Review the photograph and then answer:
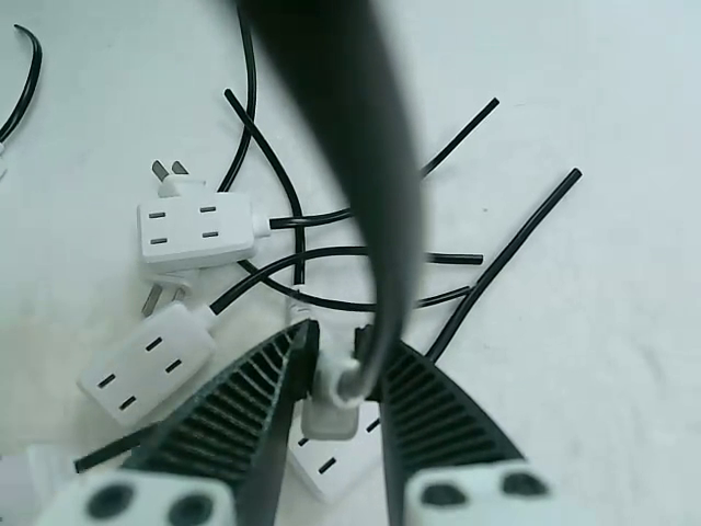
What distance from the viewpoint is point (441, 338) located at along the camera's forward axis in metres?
0.214

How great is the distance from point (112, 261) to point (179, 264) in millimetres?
55

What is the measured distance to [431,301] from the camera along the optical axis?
222 mm

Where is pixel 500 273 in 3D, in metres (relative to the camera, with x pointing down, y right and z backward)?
(0.005, 0.064, -0.229)

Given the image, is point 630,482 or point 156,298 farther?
point 156,298

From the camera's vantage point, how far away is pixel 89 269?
9.84 inches

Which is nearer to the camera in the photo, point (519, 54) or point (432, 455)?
point (432, 455)

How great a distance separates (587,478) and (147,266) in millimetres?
199

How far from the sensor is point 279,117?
0.927 ft

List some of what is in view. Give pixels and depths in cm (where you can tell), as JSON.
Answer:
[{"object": "thin cords", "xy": [503, 258]}, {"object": "small white plug", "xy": [326, 409], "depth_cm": 12.6}, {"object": "loose block", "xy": [203, 230], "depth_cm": 21.6}]

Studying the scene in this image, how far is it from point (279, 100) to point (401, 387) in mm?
226

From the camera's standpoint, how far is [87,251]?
0.255 m

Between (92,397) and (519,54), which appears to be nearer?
(92,397)

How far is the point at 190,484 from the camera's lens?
0.074m

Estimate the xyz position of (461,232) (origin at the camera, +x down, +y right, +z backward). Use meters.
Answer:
(-0.015, 0.049, -0.240)

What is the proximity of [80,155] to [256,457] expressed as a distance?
0.862 feet

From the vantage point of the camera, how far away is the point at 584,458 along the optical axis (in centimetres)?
19.2

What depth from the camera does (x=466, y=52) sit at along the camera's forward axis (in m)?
0.292
